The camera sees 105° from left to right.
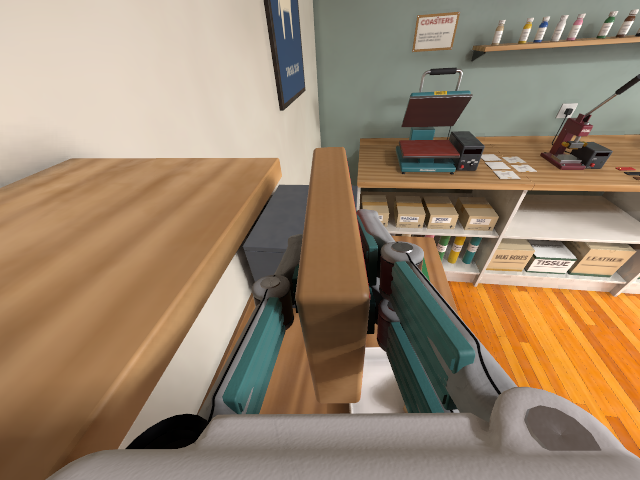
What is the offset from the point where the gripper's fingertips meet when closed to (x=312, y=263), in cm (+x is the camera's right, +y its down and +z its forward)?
(-1.0, -0.3, -4.3)

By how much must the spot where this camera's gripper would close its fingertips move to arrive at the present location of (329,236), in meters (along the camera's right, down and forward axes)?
(-0.003, -0.013, -0.032)

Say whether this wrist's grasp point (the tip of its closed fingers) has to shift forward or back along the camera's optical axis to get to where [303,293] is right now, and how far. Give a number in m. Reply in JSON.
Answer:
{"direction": "back", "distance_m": 0.053}

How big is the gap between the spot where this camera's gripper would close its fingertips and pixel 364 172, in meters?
1.451

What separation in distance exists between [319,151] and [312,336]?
131 mm

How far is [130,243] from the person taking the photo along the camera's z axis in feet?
0.470

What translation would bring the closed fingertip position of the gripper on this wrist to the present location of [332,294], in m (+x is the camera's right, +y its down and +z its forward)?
(-0.003, 0.006, -0.054)

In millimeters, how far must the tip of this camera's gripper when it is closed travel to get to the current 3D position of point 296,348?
611

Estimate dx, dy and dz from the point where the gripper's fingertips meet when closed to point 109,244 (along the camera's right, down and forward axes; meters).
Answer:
(-0.130, -0.009, 0.014)

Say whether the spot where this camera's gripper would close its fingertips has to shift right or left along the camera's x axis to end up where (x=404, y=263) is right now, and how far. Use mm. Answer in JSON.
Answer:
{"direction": "right", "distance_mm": 21}

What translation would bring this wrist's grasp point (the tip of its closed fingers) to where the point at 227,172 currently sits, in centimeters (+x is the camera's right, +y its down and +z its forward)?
(-8.8, -7.0, 8.5)

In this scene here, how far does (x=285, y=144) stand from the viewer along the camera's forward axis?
103.1cm

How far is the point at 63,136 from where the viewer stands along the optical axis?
264 millimetres

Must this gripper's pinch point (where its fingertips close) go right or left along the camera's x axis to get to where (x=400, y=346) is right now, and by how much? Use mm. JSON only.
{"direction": "right", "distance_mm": 20}

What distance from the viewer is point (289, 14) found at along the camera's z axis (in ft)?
3.113

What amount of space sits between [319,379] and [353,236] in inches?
2.64

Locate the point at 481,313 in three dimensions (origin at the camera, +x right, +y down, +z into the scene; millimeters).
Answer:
(1096, 499, 1666)

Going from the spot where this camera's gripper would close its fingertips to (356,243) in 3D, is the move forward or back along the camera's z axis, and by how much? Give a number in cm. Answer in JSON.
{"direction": "back", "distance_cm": 3.6}

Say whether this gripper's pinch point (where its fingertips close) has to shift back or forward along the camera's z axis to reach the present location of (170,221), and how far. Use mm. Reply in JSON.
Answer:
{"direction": "forward", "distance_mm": 29}
